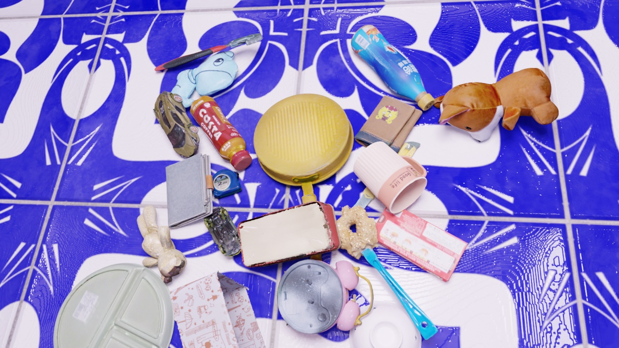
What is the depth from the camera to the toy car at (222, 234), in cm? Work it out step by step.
Edge pixels: (213, 209), (237, 254)
Actual span across the line of sight: about 9.6 cm
Span in the image = sqrt((237 - 213)^2 + (254 - 209)^2) = 51 px
Focal length: about 440 px
Distance = focal length * actual span / span in the image = 440 * 9.6 / 51 = 82.8 cm
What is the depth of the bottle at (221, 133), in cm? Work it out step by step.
Edge pixels: (197, 99), (247, 168)
Actual span across the line of sight: about 17.1 cm
Span in the image = sqrt((247 - 197)^2 + (168 - 99)^2) = 85 px
Distance = focal length * actual span / span in the image = 440 * 17.1 / 85 = 88.5 cm
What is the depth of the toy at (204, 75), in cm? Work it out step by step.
Edge pixels: (171, 92), (234, 60)
Actual span across the line of sight: about 15.4 cm
Span in the image = sqrt((234 - 171)^2 + (92 - 60)^2) = 71 px
Distance = focal length * actual span / span in the image = 440 * 15.4 / 71 = 95.4 cm
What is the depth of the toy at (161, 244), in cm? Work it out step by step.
Edge pixels: (143, 209), (179, 274)
Actual span across the line of sight: about 13.9 cm
Span in the image = sqrt((179 - 143)^2 + (274 - 209)^2) = 74 px
Distance = focal length * actual span / span in the image = 440 * 13.9 / 74 = 82.6 cm
